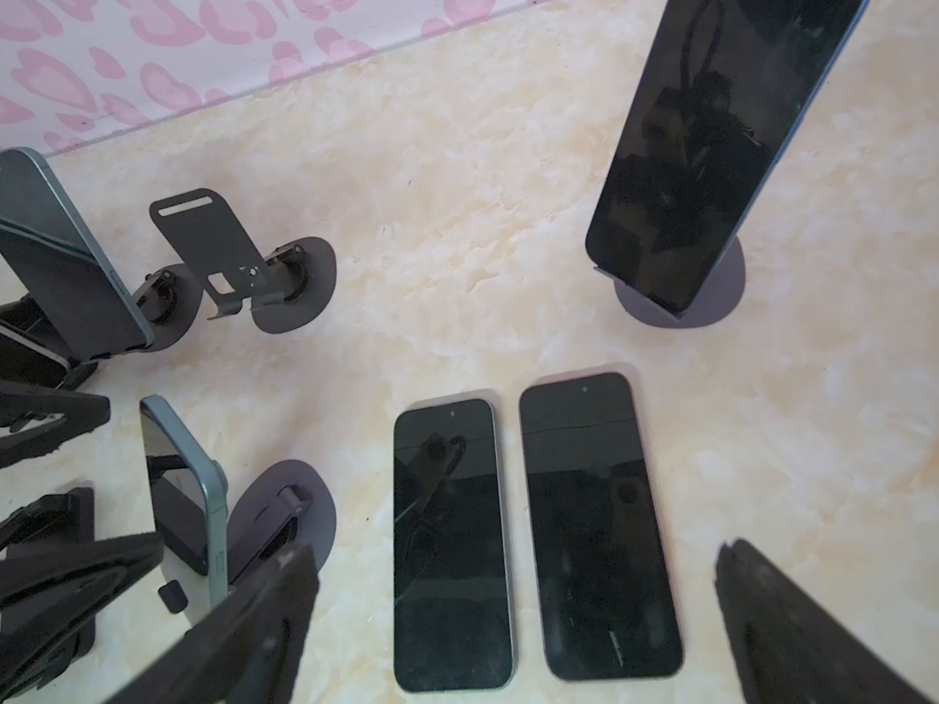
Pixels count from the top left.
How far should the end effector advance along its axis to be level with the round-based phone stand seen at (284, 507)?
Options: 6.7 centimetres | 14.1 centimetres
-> 14.1 centimetres
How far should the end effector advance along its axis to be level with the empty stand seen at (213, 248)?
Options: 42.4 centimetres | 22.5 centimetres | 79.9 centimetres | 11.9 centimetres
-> 22.5 centimetres
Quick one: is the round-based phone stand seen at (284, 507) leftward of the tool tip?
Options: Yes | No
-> Yes
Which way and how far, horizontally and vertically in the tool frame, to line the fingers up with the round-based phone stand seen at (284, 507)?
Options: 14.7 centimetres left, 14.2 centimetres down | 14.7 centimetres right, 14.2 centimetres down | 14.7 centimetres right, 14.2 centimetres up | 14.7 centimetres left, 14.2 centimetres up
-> 14.7 centimetres left, 14.2 centimetres down
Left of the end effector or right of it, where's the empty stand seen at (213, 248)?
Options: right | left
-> left
